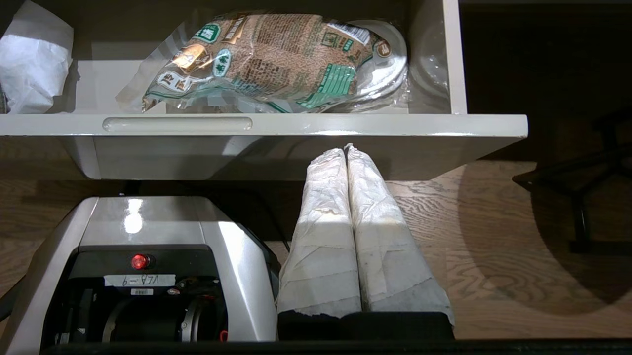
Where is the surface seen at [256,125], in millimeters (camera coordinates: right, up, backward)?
(-36, 33, -193)

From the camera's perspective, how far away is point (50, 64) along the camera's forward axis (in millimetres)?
310

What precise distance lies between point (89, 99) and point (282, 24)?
21.9 cm

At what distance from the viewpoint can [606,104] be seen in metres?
0.848

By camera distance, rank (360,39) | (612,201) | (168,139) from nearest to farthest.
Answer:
(168,139) < (360,39) < (612,201)

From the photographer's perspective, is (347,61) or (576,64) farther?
(576,64)

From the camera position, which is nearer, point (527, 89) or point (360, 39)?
point (360, 39)

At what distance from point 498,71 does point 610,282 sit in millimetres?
588

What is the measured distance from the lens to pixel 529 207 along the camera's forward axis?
79.7 centimetres

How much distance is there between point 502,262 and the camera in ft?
2.526

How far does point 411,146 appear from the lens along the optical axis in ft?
0.687

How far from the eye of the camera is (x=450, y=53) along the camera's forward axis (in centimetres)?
27.1

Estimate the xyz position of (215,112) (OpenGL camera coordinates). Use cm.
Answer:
(-8.3, 5.5, -26.3)

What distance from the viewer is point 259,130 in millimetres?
193

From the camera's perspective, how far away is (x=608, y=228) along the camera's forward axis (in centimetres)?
78.6

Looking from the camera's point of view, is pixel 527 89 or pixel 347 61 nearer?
pixel 347 61

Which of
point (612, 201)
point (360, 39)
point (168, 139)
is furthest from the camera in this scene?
point (612, 201)

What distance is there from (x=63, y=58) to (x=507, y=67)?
96.9cm

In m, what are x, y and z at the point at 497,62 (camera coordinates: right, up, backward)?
(0.497, 0.323, -0.874)

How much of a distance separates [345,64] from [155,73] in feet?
0.536

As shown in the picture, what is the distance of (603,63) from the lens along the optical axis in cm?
87.5

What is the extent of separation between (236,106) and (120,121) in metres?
0.088

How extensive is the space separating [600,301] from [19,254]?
1.370 m
